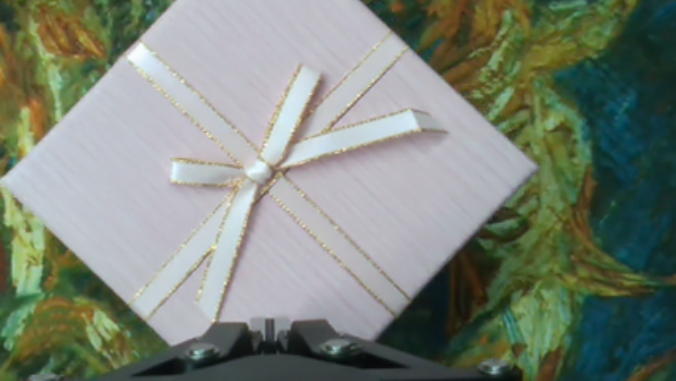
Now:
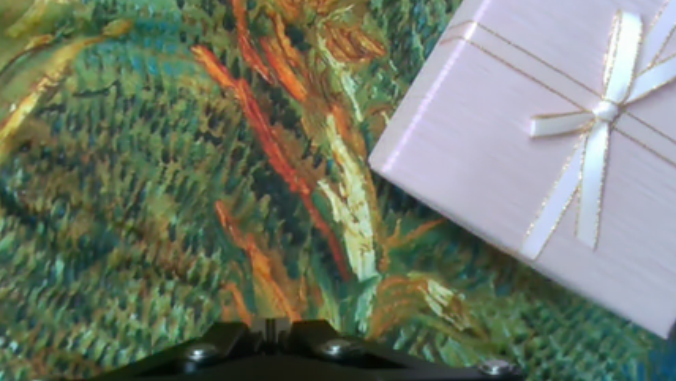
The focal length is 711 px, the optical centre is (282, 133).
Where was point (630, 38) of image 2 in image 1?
[300, 97]
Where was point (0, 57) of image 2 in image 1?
out of view
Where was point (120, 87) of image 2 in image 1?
out of view
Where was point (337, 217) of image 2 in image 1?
[8, 221]
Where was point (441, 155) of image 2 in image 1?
[70, 179]
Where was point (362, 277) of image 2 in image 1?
[21, 292]
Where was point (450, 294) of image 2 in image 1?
[116, 329]
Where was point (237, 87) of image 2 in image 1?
out of view
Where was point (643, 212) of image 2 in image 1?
[280, 290]
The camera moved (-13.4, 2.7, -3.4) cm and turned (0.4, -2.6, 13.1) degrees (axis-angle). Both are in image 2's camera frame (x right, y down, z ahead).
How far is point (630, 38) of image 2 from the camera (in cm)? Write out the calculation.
In image 1: (300, 97)
Lens distortion: small
Without the rotation = (300, 97) rotated by (-0.4, 2.6, -13.1) degrees = (324, 95)
Disparity in x = 324 − 630 = -306 px
Pixels from centre = 324 − 282 = 42 px
Depth = (focal length × move right − pixels from centre × move ahead) / disparity = (711 × (-13.4) − 42 × (-3.4)) / (-306) = (-9527.4 − (-142.8)) / (-306) = -9384.6 / (-306) = 30.7 cm
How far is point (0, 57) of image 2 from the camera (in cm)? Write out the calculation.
In image 1: out of view, so can't triangulate
Depth by eye ≈ 37.7 cm
